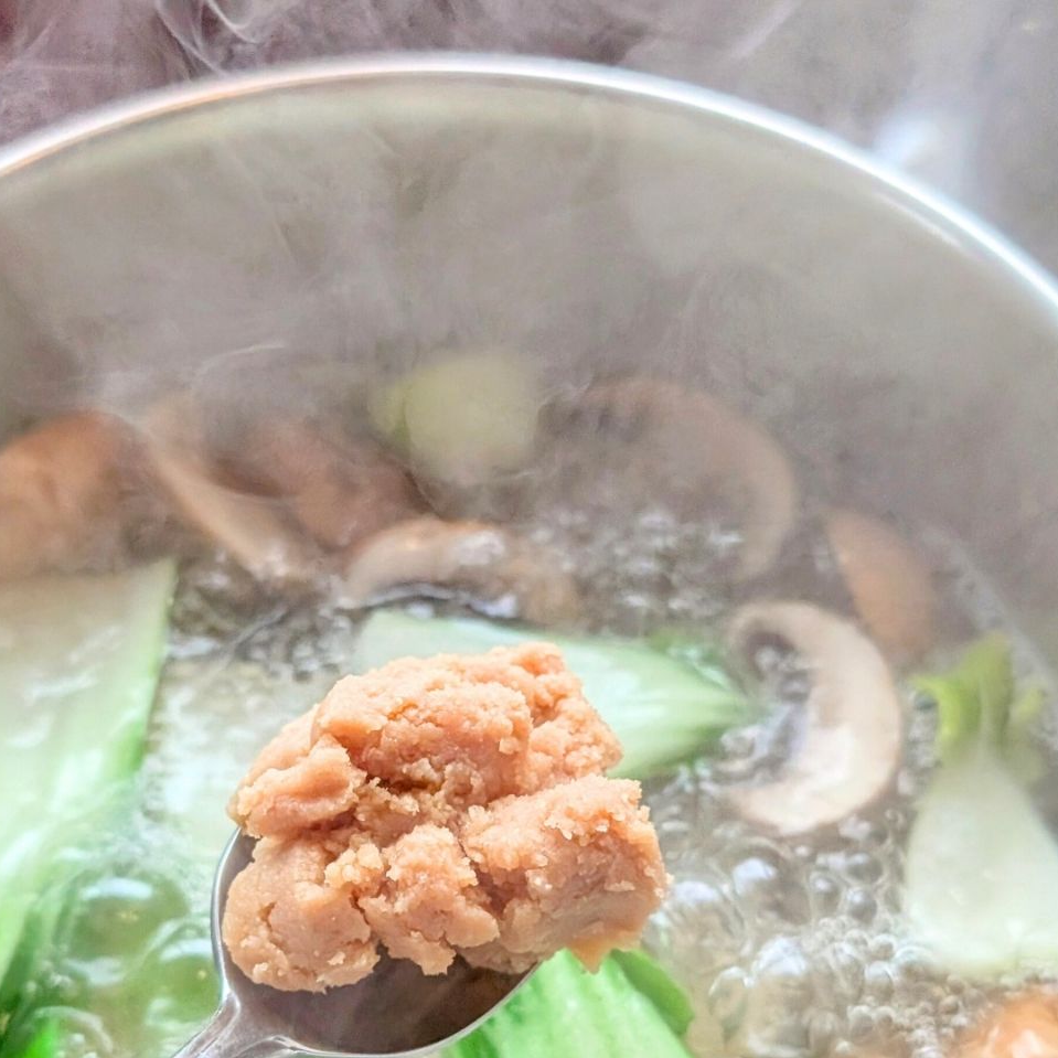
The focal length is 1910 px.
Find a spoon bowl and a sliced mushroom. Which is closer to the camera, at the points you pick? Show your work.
Spoon bowl: at (361, 1005), depth ≈ 24.0 cm
Sliced mushroom: at (461, 565), depth ≈ 31.0 cm
Comparison: 24.0 < 31.0
Closer to the camera: spoon bowl
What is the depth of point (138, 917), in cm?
27.0
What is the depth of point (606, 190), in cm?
30.4
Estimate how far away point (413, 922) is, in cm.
22.0
